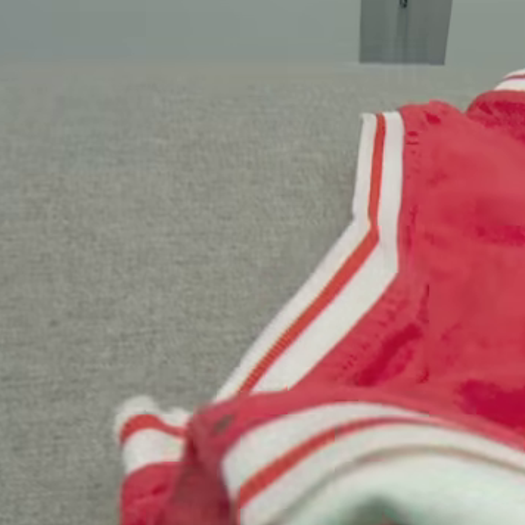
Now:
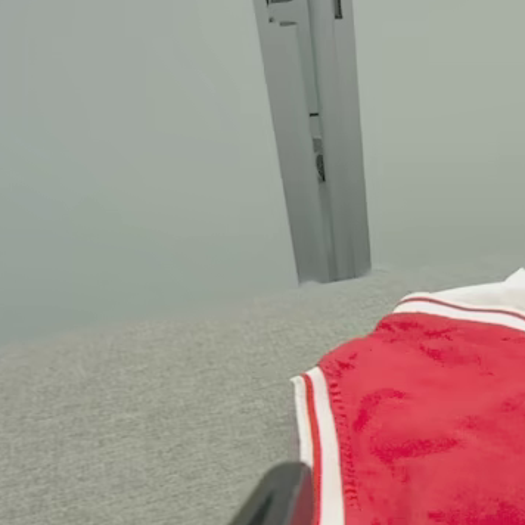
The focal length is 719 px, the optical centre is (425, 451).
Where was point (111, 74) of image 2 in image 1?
out of view
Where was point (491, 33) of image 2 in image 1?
out of view
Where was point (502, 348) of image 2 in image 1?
out of view
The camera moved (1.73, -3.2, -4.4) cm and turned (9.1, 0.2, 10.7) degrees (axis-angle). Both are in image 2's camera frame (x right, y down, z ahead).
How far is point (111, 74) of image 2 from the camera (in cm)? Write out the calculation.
Match in image 1: out of view, so can't triangulate
Depth by eye: about 54.9 cm
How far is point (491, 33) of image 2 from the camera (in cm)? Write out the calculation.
Match in image 1: out of view, so can't triangulate
Depth by eye: about 62.6 cm
